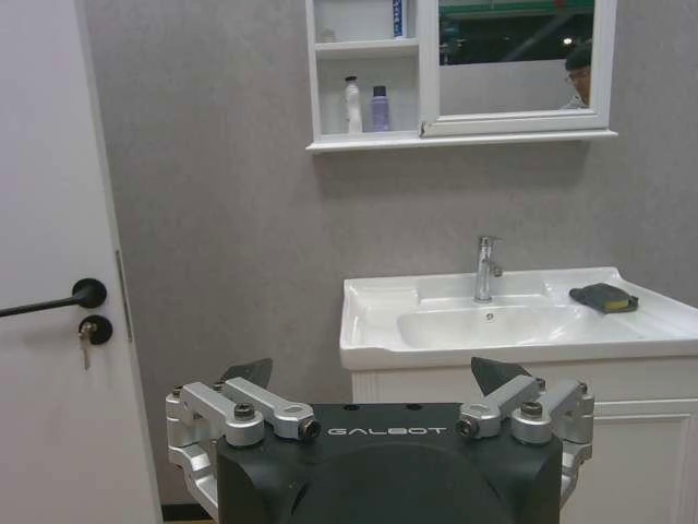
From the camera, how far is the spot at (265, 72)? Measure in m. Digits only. 1.02
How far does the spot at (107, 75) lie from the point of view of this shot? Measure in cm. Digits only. 102
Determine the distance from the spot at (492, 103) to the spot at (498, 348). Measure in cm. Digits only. 65
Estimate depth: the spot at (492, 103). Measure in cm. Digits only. 98
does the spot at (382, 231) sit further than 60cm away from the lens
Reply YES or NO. YES
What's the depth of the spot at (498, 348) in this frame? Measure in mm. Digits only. 709
